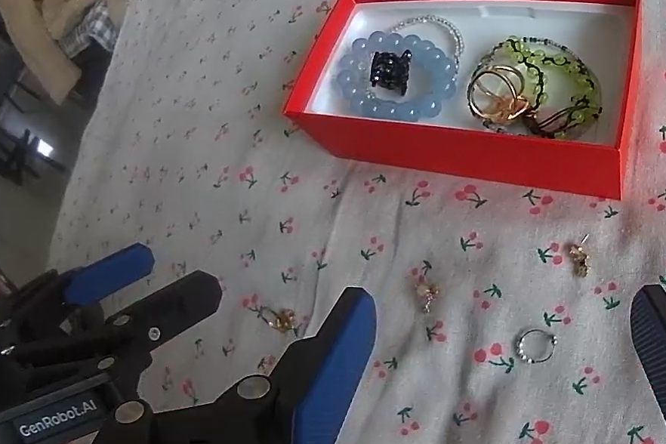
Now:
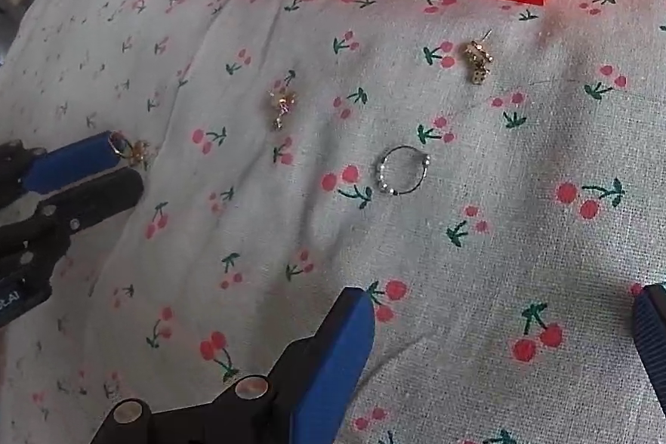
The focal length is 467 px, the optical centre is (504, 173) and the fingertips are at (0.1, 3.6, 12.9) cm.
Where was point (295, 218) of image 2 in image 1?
[455, 380]
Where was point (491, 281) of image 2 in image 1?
[605, 415]
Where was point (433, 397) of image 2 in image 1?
out of view
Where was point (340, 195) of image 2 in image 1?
[490, 364]
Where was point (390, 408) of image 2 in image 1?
out of view
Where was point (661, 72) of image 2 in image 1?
out of view
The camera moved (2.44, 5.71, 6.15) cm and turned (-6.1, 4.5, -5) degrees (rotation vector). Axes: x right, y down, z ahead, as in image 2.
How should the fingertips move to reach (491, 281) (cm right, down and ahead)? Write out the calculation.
In image 1: (605, 415)
Lens distortion: too large to triangulate
Estimated depth ≈ 12.8 cm
Right of the camera = (x - centre x) × depth / focal length = (491 - 504) × 12.8 / 467 = -0.4 cm
Down from the camera = (y - centre y) × depth / focal length = (281 - 173) × 12.8 / 467 = 3.0 cm
From the fingertips = (right, down, depth) - fingertips = (-0.4, 3.0, 12.8) - (0.1, 3.6, 12.9) = (-0.5, -0.6, -0.1) cm
Between the fingers? yes
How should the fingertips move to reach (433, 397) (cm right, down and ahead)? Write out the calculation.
In image 1: out of view, so can't triangulate
Estimated depth ≈ 11.1 cm
Right of the camera ≈ -1.9 cm
Down from the camera ≈ 5.9 cm
From the fingertips = (right, down, depth) - fingertips = (-1.9, 5.9, 11.1) - (0.1, 3.6, 12.9) = (-2.0, 2.3, -1.8) cm
Between the fingers? maybe
